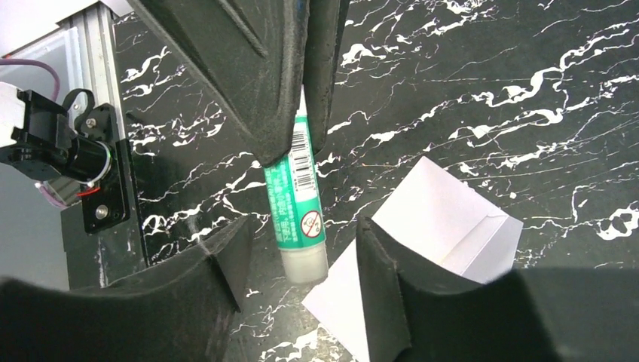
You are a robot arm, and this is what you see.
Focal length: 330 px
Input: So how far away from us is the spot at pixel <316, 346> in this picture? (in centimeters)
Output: 35.6 cm
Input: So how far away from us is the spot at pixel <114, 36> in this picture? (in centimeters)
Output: 55.6 cm
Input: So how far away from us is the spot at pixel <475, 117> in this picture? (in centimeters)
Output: 37.8 cm
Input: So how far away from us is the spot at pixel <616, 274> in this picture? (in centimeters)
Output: 3.4 cm
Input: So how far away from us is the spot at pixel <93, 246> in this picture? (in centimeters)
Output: 45.7 cm
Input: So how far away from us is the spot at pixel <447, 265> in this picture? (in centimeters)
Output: 34.5 cm
